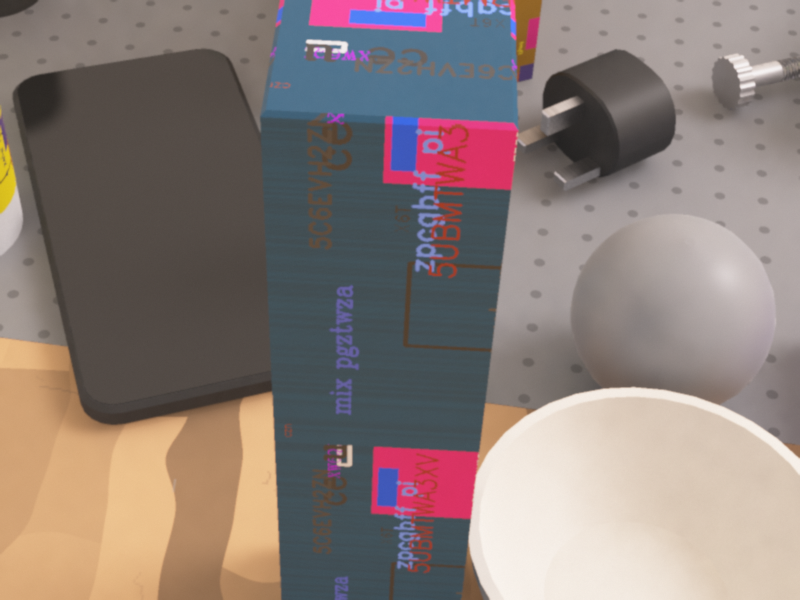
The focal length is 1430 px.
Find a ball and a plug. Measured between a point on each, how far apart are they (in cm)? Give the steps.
Ball: at (674, 309), depth ≈ 37.5 cm
Plug: at (603, 117), depth ≈ 46.6 cm
Difference in the image plane ≈ 6.2 cm
Depth difference = 46.6 - 37.5 = 9.1 cm
Total distance = √(difference in the image plane² + depth difference²) = √(6.2² + 9.1²) = 11.0 cm
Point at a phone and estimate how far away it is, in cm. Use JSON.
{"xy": [152, 230], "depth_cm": 44.9}
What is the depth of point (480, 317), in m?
0.246
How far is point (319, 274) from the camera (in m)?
0.240
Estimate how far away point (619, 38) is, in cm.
54.4
